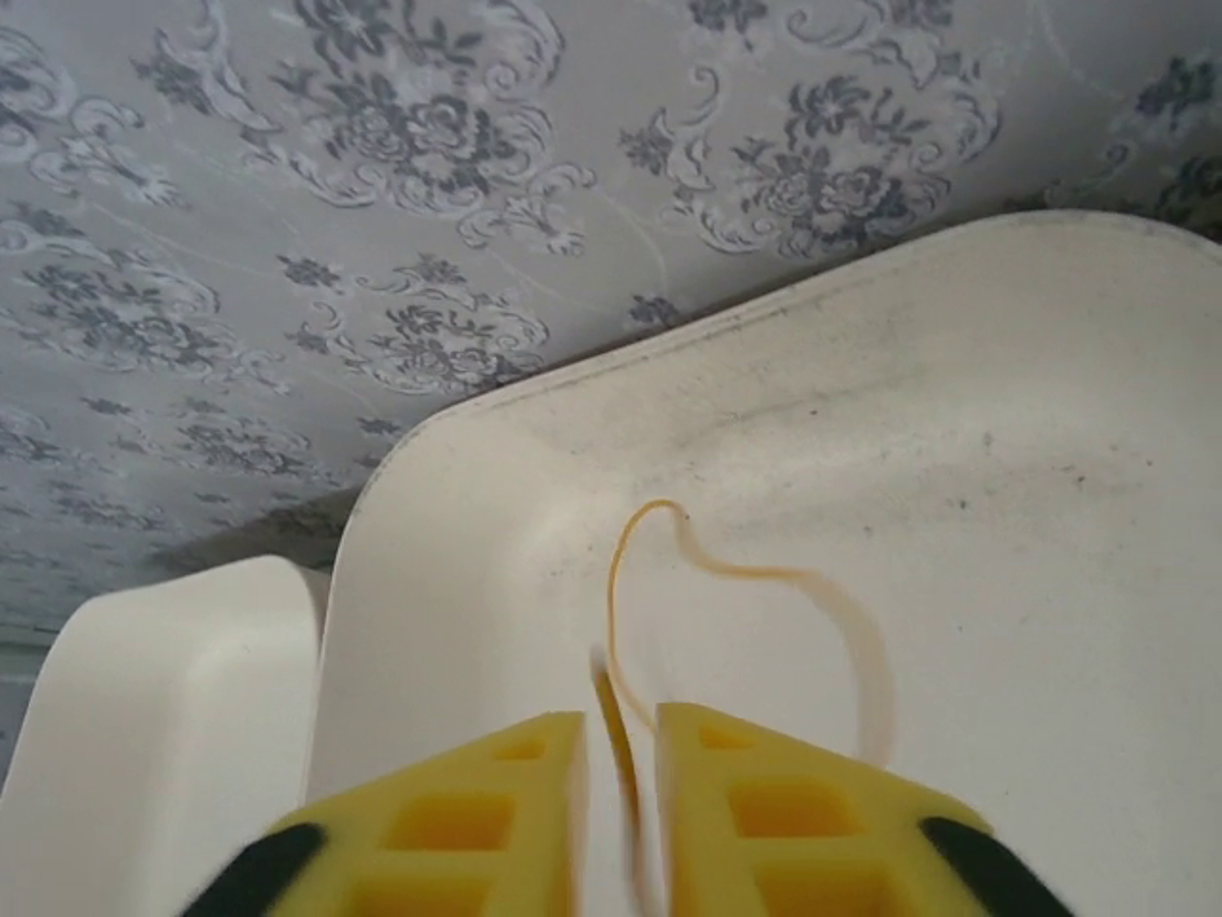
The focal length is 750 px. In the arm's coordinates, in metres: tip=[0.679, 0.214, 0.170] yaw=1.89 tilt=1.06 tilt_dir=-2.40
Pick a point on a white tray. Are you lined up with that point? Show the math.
White tray: at (965, 421)
Where the gripper would land if it went straight down: (936, 787)
Offset right in the picture ≈ 0.031 m
Offset up in the picture ≈ 0.091 m
Picture right, in the arm's axes = (cos(yaw), sin(yaw)) = (cos(1.89), sin(1.89)) = (-0.314, 0.949)
Picture up, in the arm's axes = (-sin(yaw), cos(yaw)) = (-0.949, -0.314)
Move = offset right * picture right + offset up * picture up = 0.031 * (-0.314, 0.949) + 0.091 * (-0.949, -0.314) = (-0.096, 0.001) m
Target = tip + move = (0.679, 0.214) + (-0.096, 0.001) = (0.583, 0.215) m
Length of the move = sqrt((-0.096)^2 + 0.001^2) = 0.096 m
Lined up (within 0.02 m)? 0.096 >= 0.02, so no
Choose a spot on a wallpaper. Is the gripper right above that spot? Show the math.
Wallpaper: at (298, 224)
Where the gripper would land if it went straight down: (936, 787)
Offset right in the picture ≈ -0.071 m
Offset up in the picture ≈ 0.114 m
Picture right, in the arm's axes = (cos(yaw), sin(yaw)) = (cos(1.89), sin(1.89)) = (-0.314, 0.949)
Picture up, in the arm's axes = (-sin(yaw), cos(yaw)) = (-0.949, -0.314)
Move = offset right * picture right + offset up * picture up = -0.071 * (-0.314, 0.949) + 0.114 * (-0.949, -0.314) = (-0.086, -0.103) m
Target = tip + move = (0.679, 0.214) + (-0.086, -0.103) = (0.593, 0.111) m
Length of the move = sqrt((-0.086)^2 + (-0.103)^2) = 0.134 m
Lined up (within 0.02 m)? 0.134 >= 0.02, so no
